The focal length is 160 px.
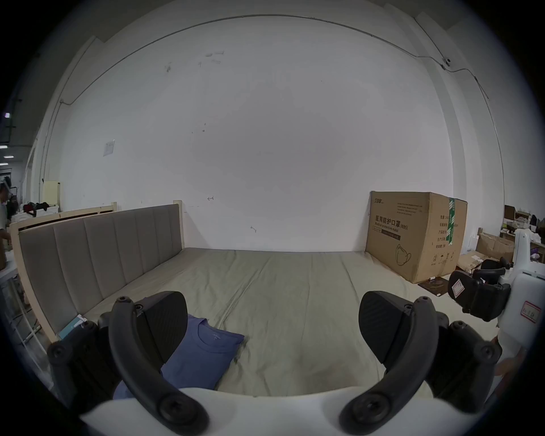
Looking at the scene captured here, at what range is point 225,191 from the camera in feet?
3.738

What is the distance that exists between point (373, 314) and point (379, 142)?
1474 millimetres

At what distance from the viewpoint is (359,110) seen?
102.0 centimetres

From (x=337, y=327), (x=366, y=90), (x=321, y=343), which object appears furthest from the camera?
(x=366, y=90)

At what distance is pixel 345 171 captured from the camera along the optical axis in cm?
111.4

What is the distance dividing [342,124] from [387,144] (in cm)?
44.7

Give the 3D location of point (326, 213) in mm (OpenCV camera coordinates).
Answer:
(400, -41, 1163)

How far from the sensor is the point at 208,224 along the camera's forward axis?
117.2 centimetres

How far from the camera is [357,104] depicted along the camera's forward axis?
1.012 metres

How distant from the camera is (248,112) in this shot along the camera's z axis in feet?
3.437

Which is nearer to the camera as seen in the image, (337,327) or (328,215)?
(337,327)

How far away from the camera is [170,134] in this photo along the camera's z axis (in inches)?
41.87

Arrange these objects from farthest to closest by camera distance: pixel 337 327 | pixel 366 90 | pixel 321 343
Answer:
pixel 366 90, pixel 337 327, pixel 321 343

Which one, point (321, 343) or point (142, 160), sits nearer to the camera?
point (321, 343)

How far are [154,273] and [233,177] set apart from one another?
2.685 ft

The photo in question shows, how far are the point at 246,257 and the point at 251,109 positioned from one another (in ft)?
3.585

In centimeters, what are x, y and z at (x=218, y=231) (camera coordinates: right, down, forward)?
(-41.0, 9.9, 118.0)

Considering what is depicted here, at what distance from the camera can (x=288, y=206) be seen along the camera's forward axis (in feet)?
3.793

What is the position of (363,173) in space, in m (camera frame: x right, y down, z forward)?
(0.714, -0.354, 1.113)

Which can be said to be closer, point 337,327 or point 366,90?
point 337,327

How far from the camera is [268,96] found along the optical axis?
1.024 meters

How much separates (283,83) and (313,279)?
1.416 metres

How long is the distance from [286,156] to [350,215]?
2.177 ft
